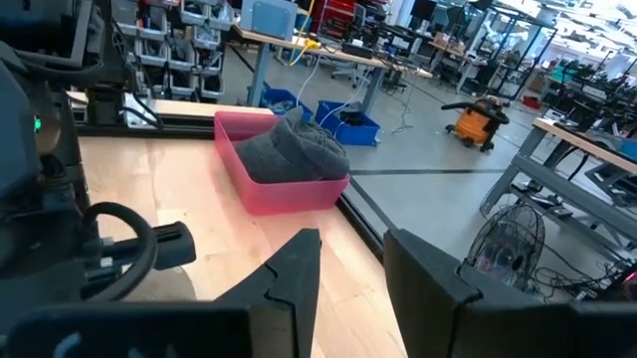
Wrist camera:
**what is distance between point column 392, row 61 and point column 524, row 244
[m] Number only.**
1.84

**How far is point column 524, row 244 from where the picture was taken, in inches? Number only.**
64

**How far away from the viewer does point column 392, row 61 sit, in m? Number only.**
2.78

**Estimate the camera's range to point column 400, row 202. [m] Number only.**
2.37

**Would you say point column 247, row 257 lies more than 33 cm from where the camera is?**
Yes

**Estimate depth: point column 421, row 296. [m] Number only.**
0.07

